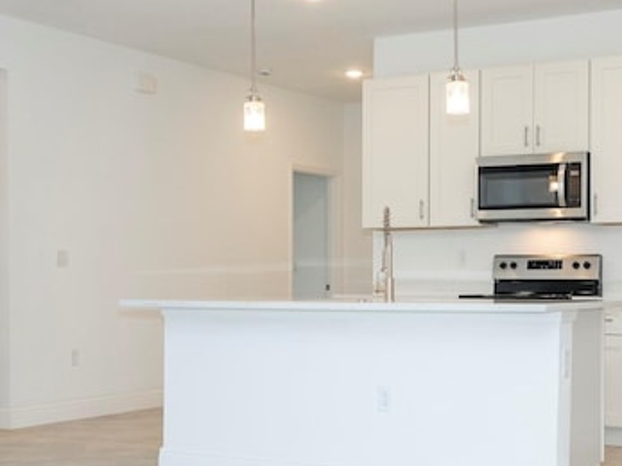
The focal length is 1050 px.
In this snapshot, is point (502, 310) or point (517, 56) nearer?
point (502, 310)

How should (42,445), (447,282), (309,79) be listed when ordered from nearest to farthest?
1. (42,445)
2. (447,282)
3. (309,79)

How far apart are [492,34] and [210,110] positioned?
251 centimetres

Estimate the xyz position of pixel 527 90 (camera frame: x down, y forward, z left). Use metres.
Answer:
(-0.89, 6.53, -1.35)

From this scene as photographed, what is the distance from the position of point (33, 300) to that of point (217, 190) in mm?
2050

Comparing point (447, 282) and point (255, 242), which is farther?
point (255, 242)

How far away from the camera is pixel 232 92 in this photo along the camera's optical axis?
28.5ft

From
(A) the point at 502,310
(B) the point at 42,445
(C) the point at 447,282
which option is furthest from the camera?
(C) the point at 447,282

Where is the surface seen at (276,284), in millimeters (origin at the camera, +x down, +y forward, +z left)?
(443, 9132, 292)

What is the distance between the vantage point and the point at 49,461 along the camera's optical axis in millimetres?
5514

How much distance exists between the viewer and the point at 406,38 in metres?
7.24

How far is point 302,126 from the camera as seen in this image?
9440 millimetres

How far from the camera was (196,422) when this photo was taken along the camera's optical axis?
5119 mm

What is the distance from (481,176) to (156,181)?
2560mm

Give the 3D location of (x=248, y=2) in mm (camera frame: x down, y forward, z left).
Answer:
(-1372, 6394, 370)

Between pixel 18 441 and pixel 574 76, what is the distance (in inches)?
156

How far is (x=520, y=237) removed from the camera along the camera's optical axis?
6820 millimetres

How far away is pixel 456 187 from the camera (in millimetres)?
6817

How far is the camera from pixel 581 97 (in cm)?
633

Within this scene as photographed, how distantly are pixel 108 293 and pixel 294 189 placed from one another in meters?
2.92

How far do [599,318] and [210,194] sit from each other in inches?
170

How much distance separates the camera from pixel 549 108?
645 centimetres

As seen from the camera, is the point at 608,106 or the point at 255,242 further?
the point at 255,242
